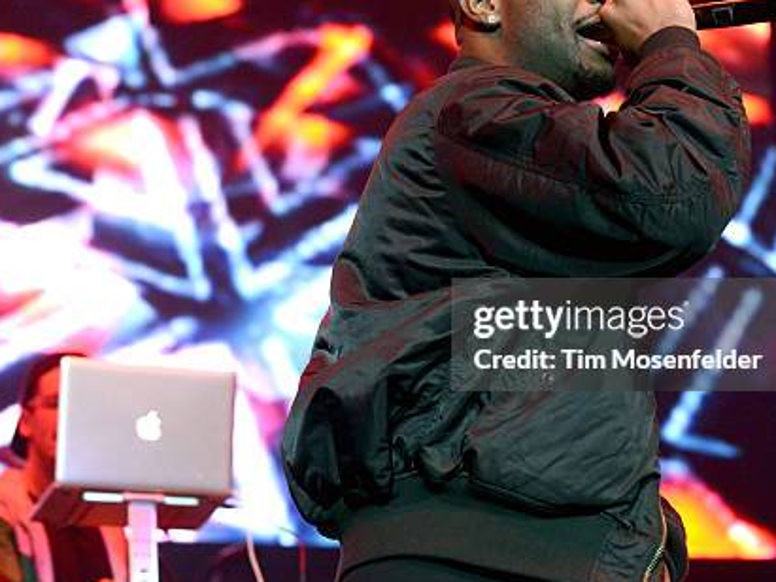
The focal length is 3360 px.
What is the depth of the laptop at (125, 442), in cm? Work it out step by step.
Edges: (56, 445), (234, 445)
True size ≈ 19.4 cm
Size in pixels = 234 − 56 = 178 px
Depth = focal length × true size / size in pixels = 3360 × 19.4 / 178 = 366.2 cm
